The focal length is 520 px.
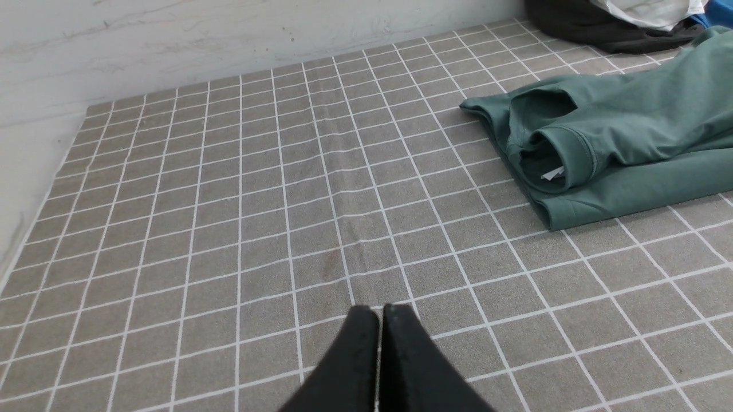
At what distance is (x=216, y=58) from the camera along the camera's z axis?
0.790 meters

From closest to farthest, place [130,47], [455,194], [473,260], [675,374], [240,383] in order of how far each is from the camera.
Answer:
1. [675,374]
2. [240,383]
3. [473,260]
4. [455,194]
5. [130,47]

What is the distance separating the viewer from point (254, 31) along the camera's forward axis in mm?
774

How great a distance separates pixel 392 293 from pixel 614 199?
205 millimetres

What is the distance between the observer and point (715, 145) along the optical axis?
0.458 meters

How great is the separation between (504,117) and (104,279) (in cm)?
43.3

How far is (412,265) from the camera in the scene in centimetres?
44.6

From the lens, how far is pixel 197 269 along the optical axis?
481mm

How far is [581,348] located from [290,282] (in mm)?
237

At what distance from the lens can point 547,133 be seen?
1.539 feet

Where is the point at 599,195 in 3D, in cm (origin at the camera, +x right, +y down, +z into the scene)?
(19.9, -1.4, 44.7)

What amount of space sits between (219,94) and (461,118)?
36.4cm

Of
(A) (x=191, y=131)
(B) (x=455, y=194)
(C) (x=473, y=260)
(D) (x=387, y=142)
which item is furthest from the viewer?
(A) (x=191, y=131)

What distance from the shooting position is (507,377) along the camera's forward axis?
13.97 inches

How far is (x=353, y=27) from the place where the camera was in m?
0.791

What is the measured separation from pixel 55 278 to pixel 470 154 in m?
0.433

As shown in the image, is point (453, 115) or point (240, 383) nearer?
point (240, 383)

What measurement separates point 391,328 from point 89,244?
20.50 inches

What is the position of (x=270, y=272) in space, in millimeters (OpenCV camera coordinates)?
(-88, 54, 464)

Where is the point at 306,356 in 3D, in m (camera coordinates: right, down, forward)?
(-0.047, 0.109, 0.392)

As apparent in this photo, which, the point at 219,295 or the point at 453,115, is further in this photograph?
the point at 453,115

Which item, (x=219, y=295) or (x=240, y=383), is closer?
(x=240, y=383)

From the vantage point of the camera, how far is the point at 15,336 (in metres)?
0.451
